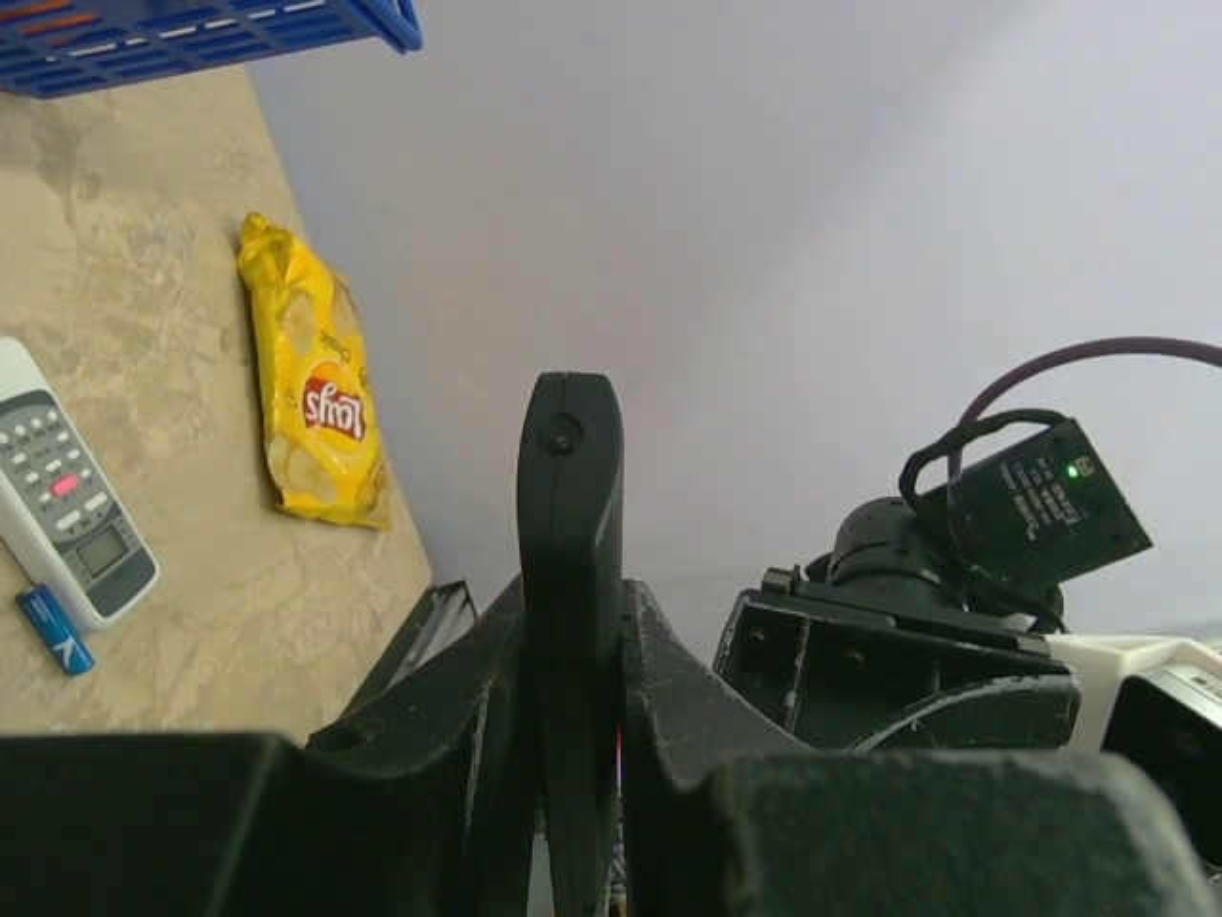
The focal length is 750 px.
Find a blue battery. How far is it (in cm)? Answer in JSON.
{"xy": [41, 606], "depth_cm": 31.3}
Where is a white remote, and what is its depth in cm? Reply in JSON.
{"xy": [69, 533], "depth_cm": 32.5}
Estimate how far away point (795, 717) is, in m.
0.21
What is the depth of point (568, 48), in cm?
68.8
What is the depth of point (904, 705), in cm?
22.0
